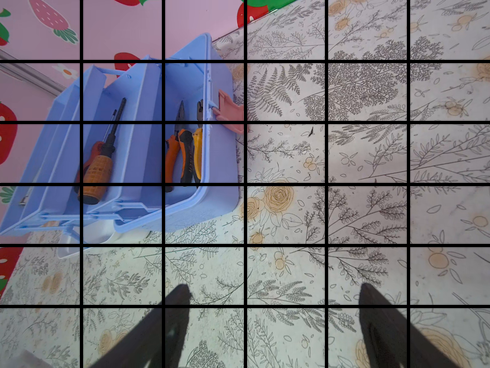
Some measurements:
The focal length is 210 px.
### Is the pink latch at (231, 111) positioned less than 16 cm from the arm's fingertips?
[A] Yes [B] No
B

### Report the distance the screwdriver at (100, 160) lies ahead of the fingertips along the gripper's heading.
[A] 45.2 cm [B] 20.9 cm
B

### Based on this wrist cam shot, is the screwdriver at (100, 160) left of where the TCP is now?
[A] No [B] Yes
B

